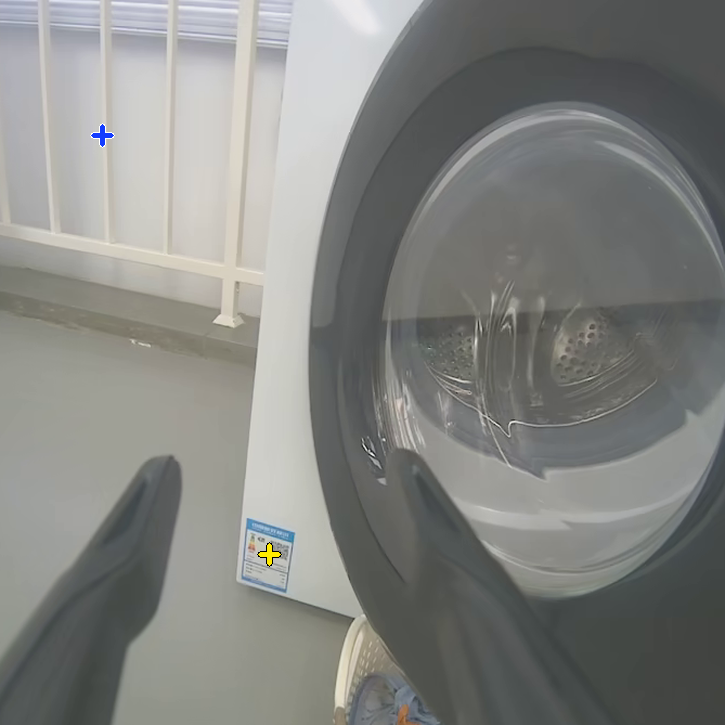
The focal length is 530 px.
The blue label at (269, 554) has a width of 2.8 inches.
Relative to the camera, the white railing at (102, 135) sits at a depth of 57.3 inches.
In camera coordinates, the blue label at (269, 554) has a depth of 27.8 inches.
